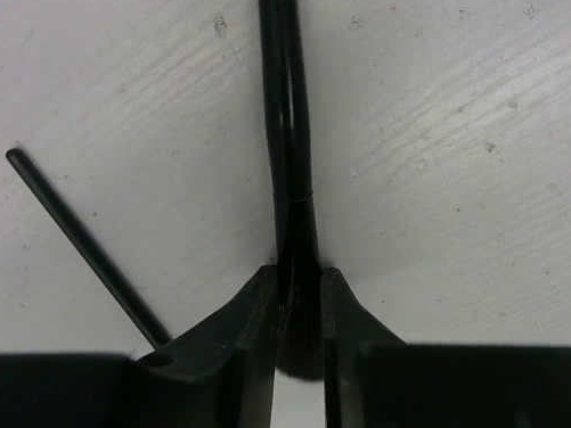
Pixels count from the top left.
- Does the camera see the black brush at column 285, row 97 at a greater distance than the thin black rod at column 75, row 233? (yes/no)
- No
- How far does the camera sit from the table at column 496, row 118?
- Around 121 mm
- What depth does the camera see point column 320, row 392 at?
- Around 171 mm
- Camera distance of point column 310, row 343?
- Around 150 mm
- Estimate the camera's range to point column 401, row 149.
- Around 127 mm
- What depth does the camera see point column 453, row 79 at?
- Around 117 mm
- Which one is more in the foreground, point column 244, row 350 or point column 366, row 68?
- Point column 244, row 350
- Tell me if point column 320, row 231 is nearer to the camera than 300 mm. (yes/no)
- Yes
